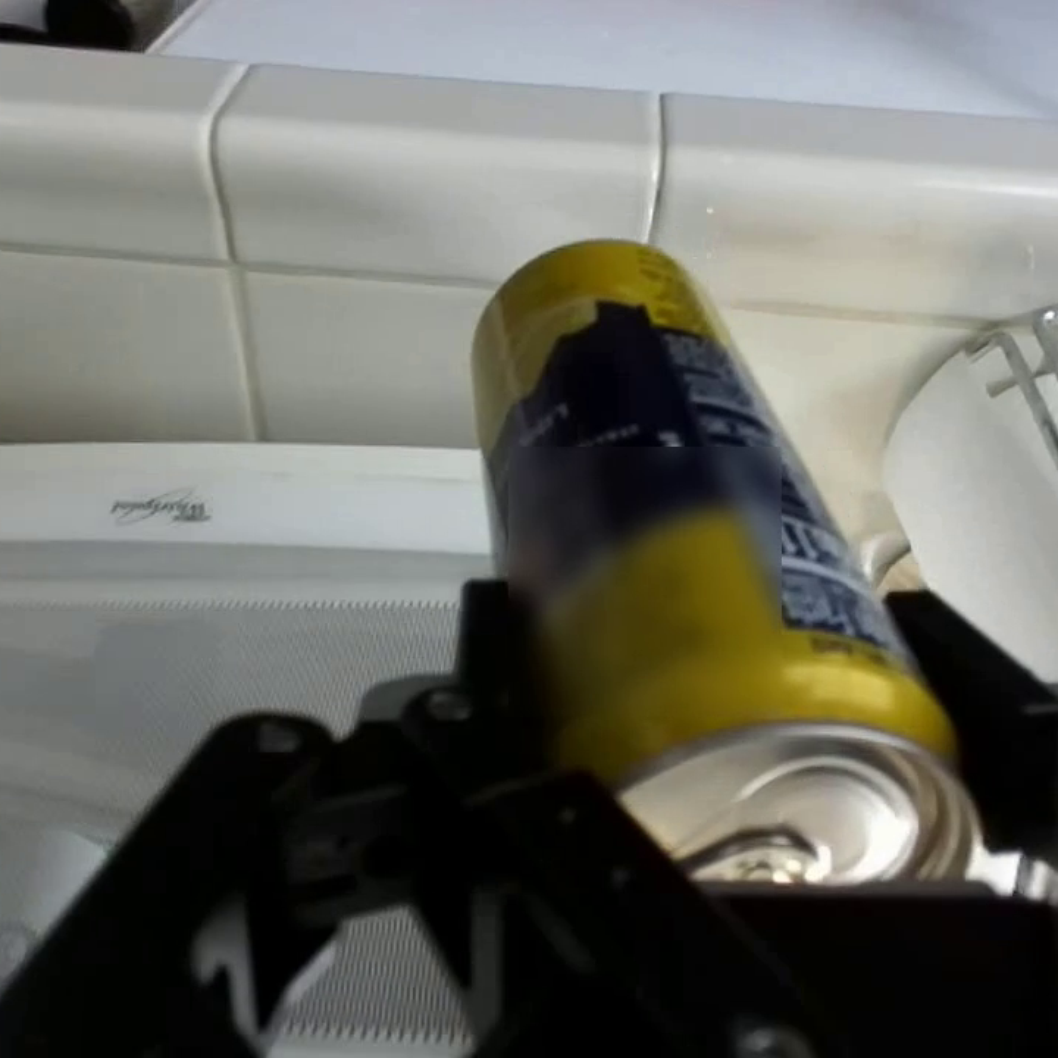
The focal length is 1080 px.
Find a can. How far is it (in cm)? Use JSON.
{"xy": [739, 703], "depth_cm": 12.3}
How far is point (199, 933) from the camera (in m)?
0.088
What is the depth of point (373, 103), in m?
0.369
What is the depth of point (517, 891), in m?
0.091
